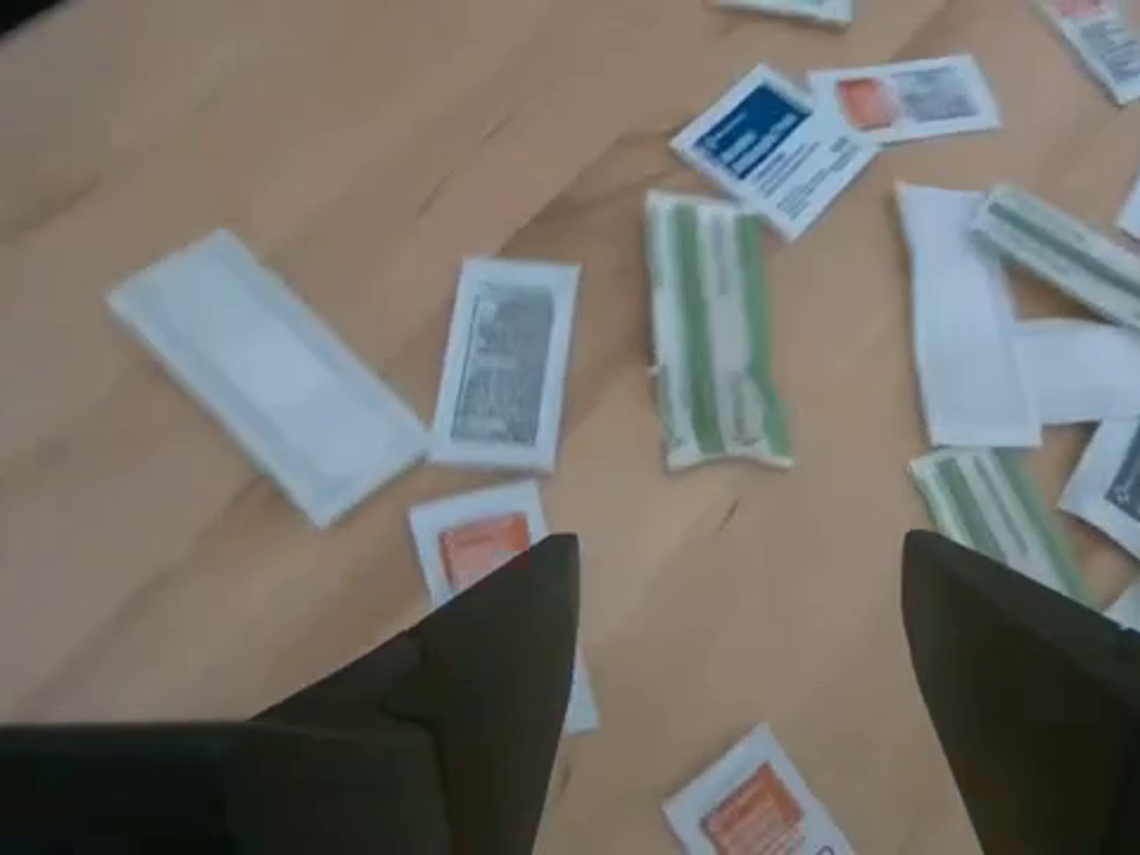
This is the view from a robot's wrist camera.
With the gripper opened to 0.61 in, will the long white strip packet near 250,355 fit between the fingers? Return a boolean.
False
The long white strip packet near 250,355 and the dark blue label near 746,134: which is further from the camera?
Looks like the dark blue label.
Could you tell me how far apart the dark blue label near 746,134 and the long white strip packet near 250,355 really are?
roughly 6 in
